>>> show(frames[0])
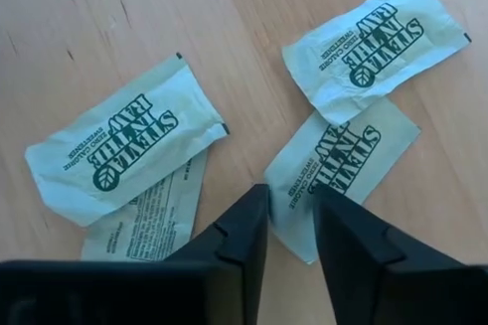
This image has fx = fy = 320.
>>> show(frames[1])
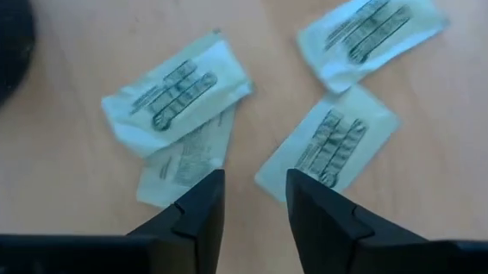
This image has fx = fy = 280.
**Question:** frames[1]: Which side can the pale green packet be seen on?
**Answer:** left

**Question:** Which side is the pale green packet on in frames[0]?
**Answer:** left

